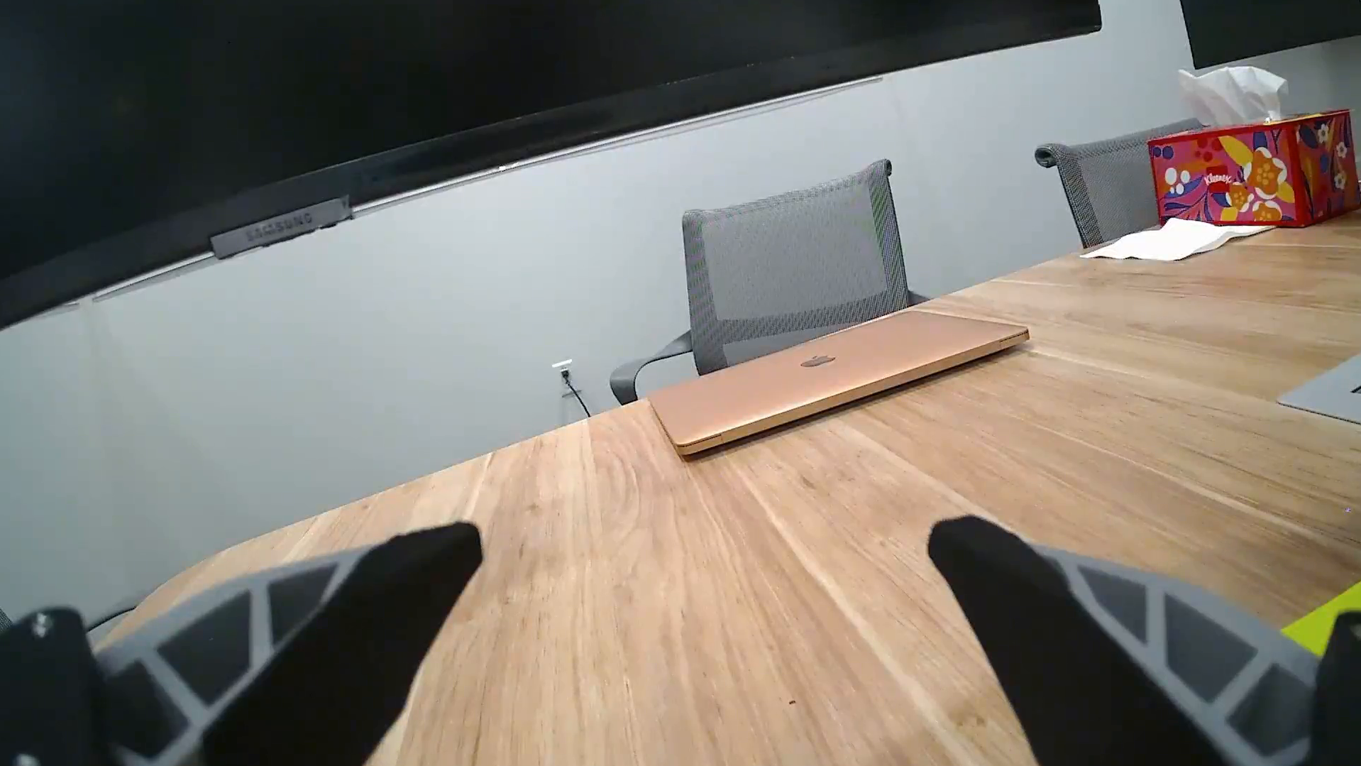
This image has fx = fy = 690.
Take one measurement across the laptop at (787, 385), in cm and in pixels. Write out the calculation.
True size ≈ 30.9 cm
Edge pixels: (663, 426), (986, 320)
Size in pixels = √((986 − 663)² + (426 − 320)²) = 340 px
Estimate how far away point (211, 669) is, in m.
0.06
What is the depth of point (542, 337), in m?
2.45
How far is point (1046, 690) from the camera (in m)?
0.08
